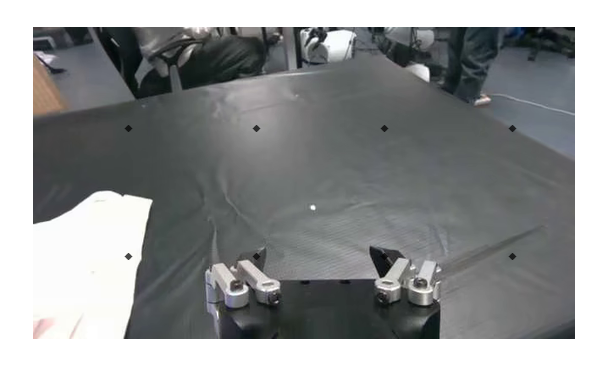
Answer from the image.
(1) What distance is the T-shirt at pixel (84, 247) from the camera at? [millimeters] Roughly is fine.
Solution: 296 millimetres
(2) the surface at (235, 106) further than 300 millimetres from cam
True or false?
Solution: true
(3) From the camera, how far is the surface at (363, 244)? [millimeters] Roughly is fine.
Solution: 280 millimetres
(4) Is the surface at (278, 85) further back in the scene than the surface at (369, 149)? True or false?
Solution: true
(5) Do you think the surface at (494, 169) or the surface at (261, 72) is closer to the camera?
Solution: the surface at (494, 169)
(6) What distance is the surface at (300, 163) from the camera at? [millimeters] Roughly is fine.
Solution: 377 millimetres
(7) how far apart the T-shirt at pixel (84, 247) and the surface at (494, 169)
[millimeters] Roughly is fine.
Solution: 482 millimetres
